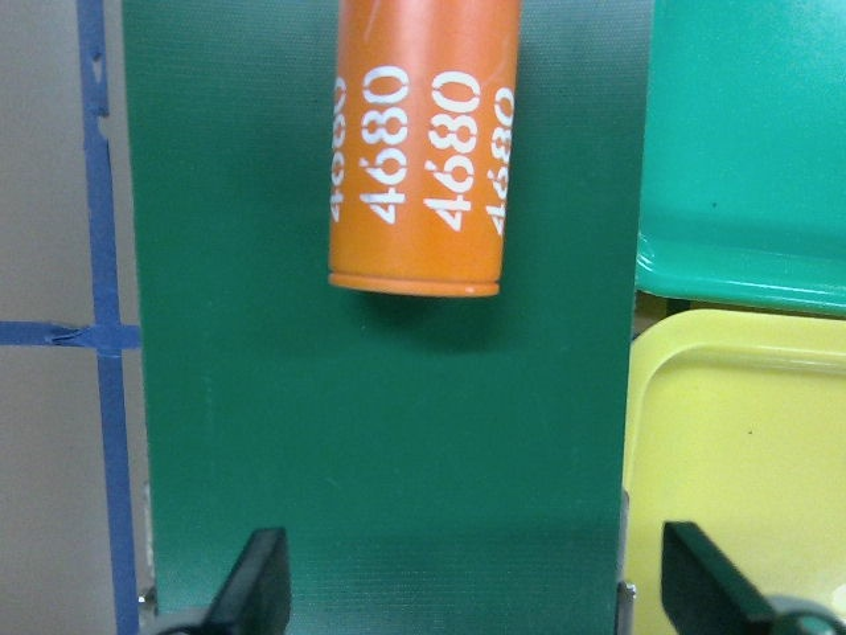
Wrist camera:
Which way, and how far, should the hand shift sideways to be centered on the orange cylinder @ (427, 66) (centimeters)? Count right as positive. -1.1
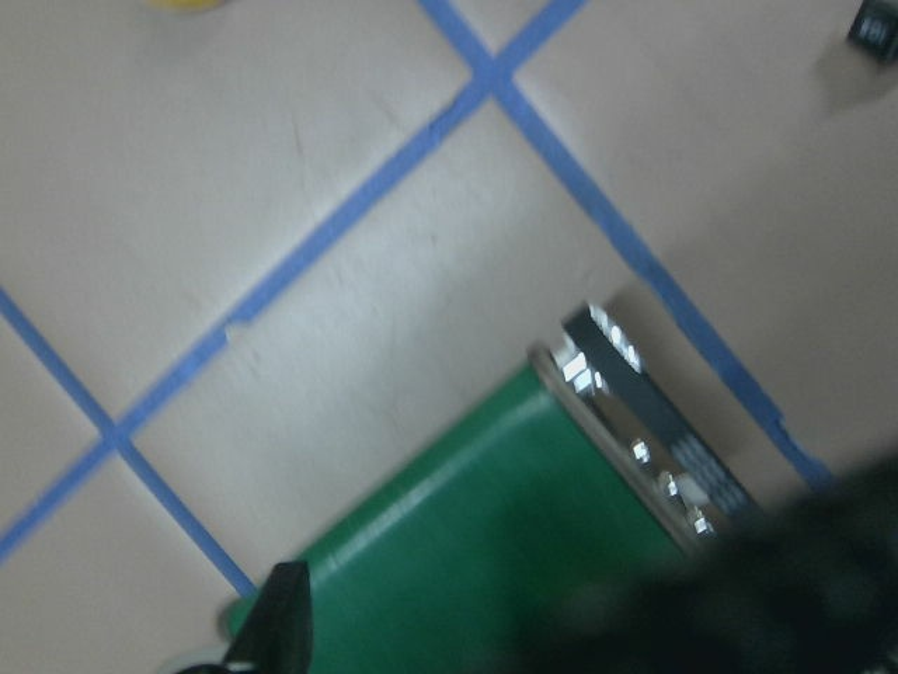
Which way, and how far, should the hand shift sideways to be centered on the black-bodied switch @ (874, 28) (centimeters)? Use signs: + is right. 13.9
